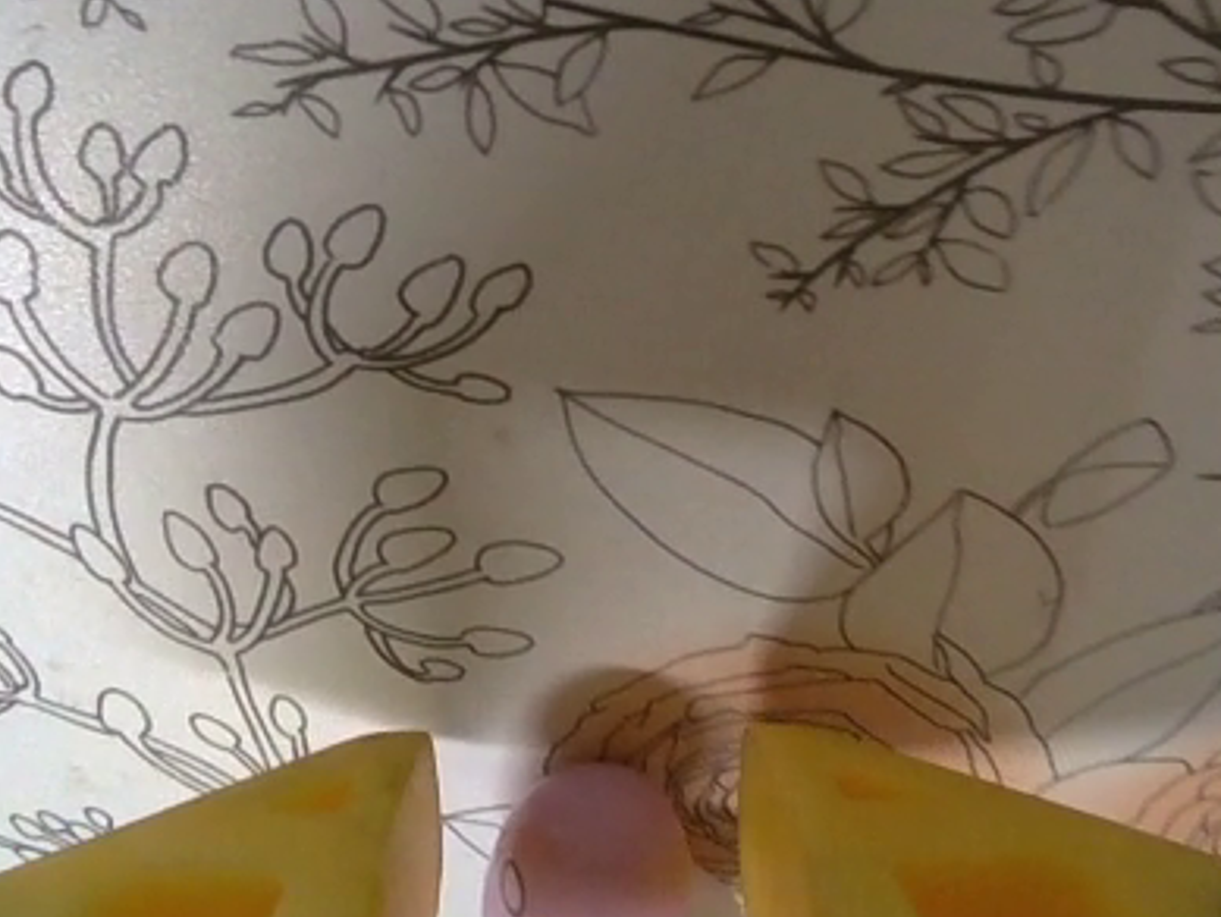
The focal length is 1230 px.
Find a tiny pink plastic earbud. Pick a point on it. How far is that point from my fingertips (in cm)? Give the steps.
Where the fingertips would meet: at (589, 783), depth ≈ 9.3 cm
Tiny pink plastic earbud: at (588, 874), depth ≈ 9.1 cm
Forward = object depth − fingertip depth = 9.1 − 9.3 = -0.2 cm
Right of the fingertips ≈ 0.0 cm
Down from the fingertips ≈ 0.6 cm
Straight-line distance = √(forward² + right² + down²) = √((-0.2)² + 0.0² + 0.6²) = 0.6 cm
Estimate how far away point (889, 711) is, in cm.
9.4
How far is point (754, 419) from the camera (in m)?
0.080
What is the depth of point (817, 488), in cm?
8.2
